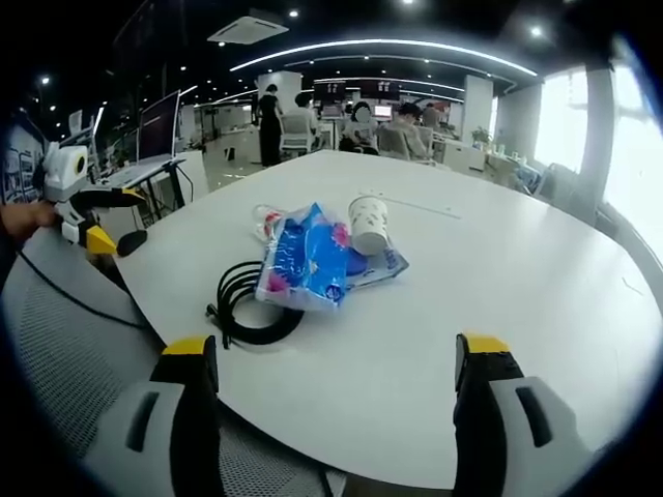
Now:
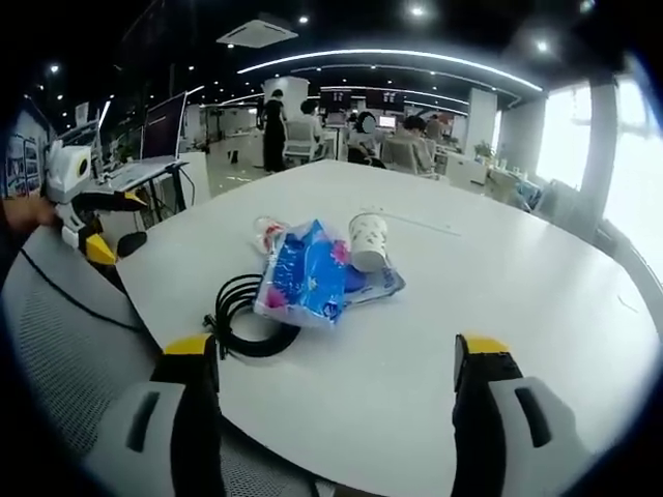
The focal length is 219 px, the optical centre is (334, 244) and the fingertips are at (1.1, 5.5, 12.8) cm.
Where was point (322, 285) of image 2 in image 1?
[324, 268]
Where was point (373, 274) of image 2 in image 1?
[375, 257]
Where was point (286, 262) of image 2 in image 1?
[286, 247]
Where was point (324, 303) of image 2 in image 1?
[327, 286]
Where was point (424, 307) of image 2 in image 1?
[427, 288]
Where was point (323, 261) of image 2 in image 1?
[324, 244]
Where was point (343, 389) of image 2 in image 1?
[348, 373]
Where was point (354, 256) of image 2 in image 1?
[355, 239]
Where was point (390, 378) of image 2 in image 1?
[395, 361]
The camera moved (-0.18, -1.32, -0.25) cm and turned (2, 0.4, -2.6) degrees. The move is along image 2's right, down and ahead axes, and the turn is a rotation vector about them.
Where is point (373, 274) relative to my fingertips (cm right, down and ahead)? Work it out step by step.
Same point in image 1: (375, 257)
Lens distortion: small
Corrected for the turn = (375, 257) rotated by (-2, -0.4, 2.6) degrees = (373, 266)
Disparity in y = 266 - 274 = -8 px, too small to triangulate
Depth ≈ 34.7 cm
Right of the camera ≈ 6.2 cm
Down from the camera ≈ 5.0 cm
Offset = (right, down, depth) - fingertips = (6.2, 5.0, 34.7) - (1.1, 5.5, 12.8) = (5.1, -0.5, 21.9) cm
Would closing now pinch that exact spot? no
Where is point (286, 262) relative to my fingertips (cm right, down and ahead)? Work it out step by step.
Same point in image 1: (286, 247)
Lens distortion: small
Corrected for the turn = (286, 247) rotated by (-2, -0.4, 2.6) degrees = (284, 252)
Disparity in y = 252 - 262 = -10 px
Pixels from centre = 252 - 244 = 8 px
Depth = (focal length · move down - pixels from centre · move ahead) / disparity = (219 · (-1.32) - 8 · (-0.25)) / (-10) = (-289.08 - (-2)) / (-10) = -287.08 / (-10) = 28.7 cm
Right of the camera ≈ -6.5 cm
Down from the camera ≈ 2.4 cm
Offset = (right, down, depth) - fingertips = (-6.5, 2.4, 28.7) - (1.1, 5.5, 12.8) = (-7.6, -3.1, 15.9) cm
Would closing now pinch that exact spot? no
